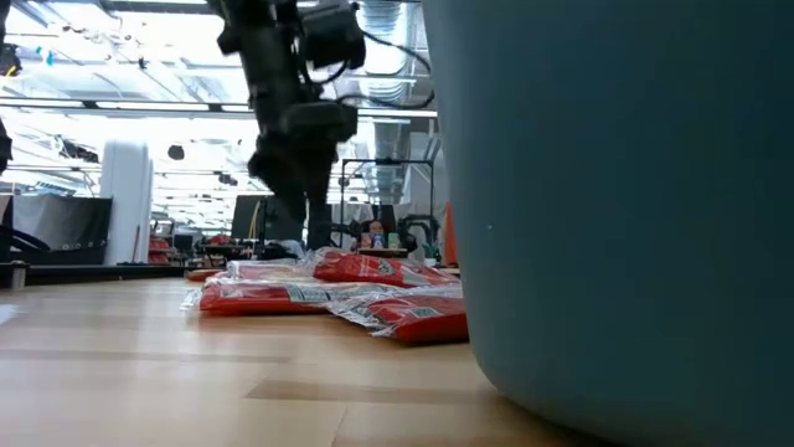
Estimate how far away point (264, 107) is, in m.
0.421
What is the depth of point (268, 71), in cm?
41.9
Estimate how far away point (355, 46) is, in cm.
44.8
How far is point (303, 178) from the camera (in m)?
0.406
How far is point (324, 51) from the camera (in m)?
0.440
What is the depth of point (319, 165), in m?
0.412
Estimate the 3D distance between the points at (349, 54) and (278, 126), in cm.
11.8
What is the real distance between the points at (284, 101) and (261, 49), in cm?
5.9
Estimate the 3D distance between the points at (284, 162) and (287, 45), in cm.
12.7
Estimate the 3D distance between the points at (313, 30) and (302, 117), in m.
0.138
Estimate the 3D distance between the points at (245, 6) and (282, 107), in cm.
11.3
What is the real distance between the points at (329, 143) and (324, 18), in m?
0.146
